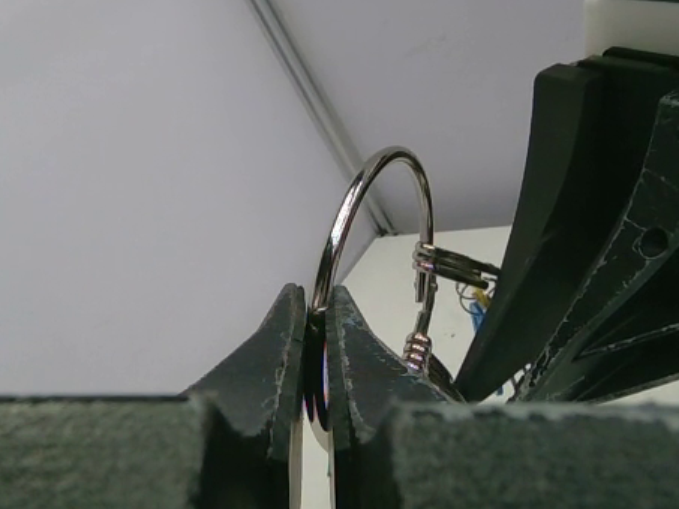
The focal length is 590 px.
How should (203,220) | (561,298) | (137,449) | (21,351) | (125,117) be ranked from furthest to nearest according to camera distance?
1. (203,220)
2. (125,117)
3. (21,351)
4. (561,298)
5. (137,449)

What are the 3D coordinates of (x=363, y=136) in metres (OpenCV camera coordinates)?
(0.039, -0.194, 0.965)

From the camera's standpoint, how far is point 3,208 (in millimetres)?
629

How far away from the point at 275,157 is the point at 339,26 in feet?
0.721

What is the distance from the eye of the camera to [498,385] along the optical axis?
22.5 cm

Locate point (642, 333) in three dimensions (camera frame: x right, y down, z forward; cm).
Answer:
(10.1, 2.6, 19.9)

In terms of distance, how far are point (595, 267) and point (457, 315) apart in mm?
581

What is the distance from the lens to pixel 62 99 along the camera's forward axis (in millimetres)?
678

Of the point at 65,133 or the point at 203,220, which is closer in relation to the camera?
the point at 65,133

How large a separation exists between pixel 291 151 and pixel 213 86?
167 mm

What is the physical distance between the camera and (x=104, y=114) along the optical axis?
0.715 meters

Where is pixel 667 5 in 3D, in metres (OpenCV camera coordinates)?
(0.099, -0.075, 0.175)

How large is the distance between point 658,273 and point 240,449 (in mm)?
195

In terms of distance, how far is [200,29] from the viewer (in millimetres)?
819

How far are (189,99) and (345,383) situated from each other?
0.784 m

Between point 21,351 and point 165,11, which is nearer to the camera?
point 21,351

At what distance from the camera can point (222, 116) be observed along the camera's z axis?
0.842 m

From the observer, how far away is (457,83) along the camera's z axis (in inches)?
31.65

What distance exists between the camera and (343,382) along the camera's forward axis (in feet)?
0.285

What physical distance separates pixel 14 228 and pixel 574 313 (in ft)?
2.051

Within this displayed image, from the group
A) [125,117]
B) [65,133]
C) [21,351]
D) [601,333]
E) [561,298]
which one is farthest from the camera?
[125,117]

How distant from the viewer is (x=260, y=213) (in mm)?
886

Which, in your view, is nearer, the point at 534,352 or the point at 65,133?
the point at 534,352
